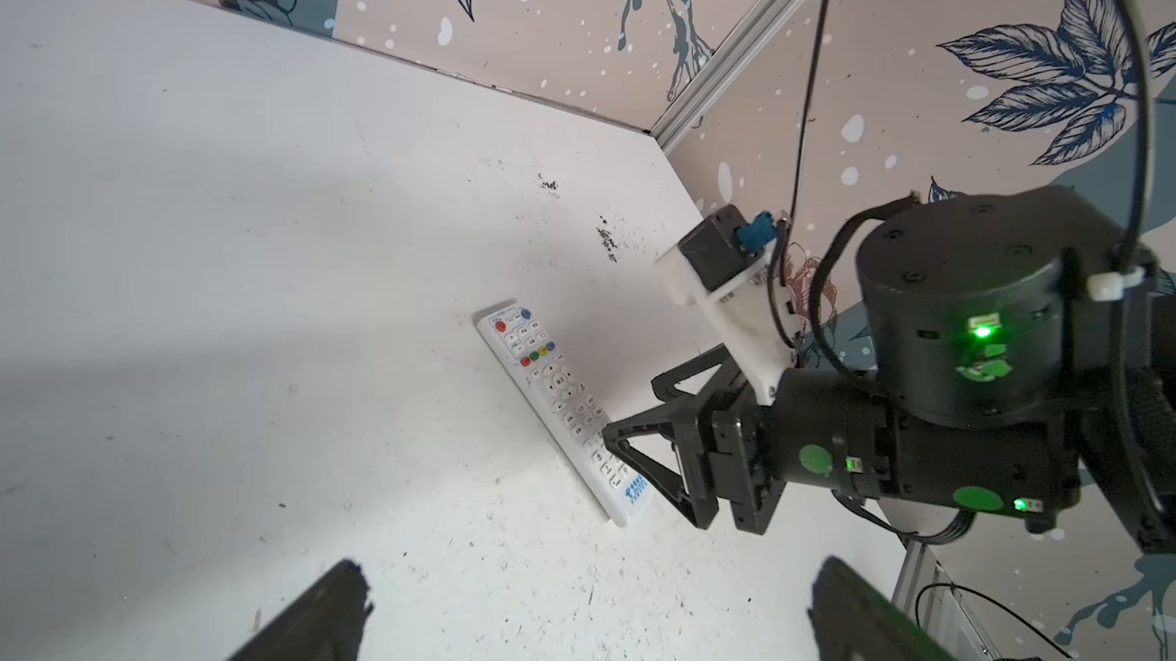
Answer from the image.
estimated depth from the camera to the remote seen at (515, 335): 375 mm
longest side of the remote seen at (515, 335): 184 mm
